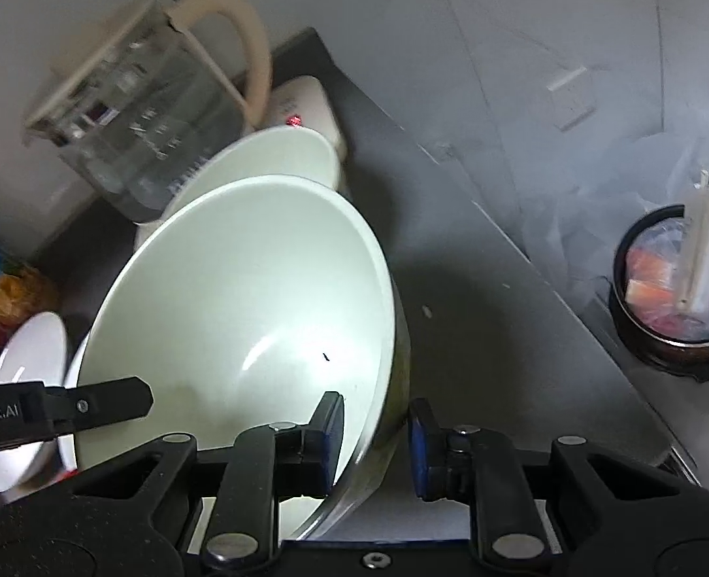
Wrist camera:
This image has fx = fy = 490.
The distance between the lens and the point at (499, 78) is 60.0 cm.
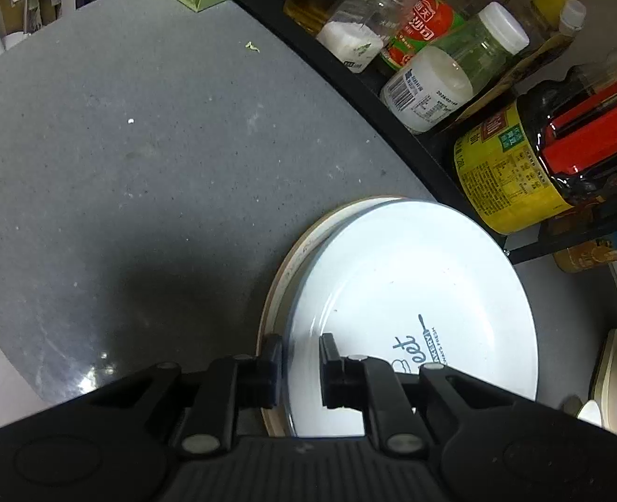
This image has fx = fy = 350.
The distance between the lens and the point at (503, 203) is 23.9 cm.
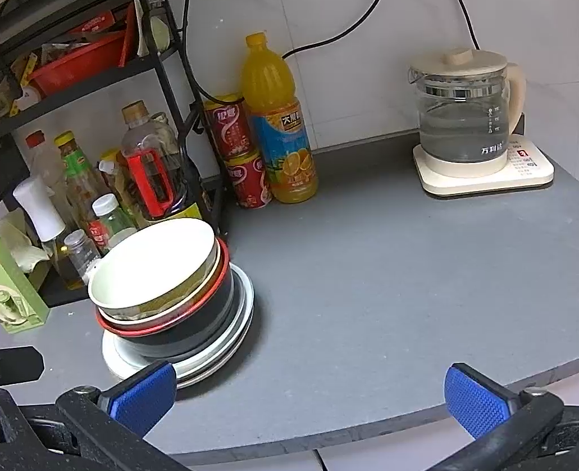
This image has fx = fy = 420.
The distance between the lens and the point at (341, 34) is 63.4 cm.
